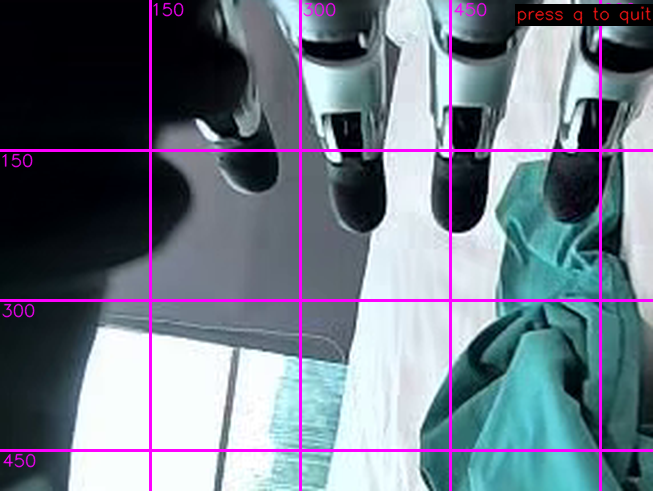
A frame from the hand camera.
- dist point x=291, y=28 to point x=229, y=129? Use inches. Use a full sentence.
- Taking depth into account, point x=291, y=28 and point x=229, y=129 are 1.4 in apart.
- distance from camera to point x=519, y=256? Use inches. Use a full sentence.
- From the look of it, point x=519, y=256 is 16.3 in from the camera.
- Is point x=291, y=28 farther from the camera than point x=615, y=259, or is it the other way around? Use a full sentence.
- Between point x=291, y=28 and point x=615, y=259, the greater distance from the camera belongs to point x=615, y=259.
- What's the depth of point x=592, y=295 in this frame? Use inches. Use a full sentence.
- From the viewpoint of this photo, point x=592, y=295 is 12.3 in away.
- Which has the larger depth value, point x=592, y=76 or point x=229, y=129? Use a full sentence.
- Seen from the camera, of point x=592, y=76 and point x=229, y=129 the further one is point x=229, y=129.
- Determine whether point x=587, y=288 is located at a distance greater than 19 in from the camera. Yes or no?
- no
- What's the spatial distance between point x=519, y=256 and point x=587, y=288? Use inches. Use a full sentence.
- The estimated distance from point x=587, y=288 to point x=519, y=256 is 3.6 in.
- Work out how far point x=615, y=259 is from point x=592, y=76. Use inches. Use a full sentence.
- Point x=615, y=259 and point x=592, y=76 sit about 8.4 in from each other.
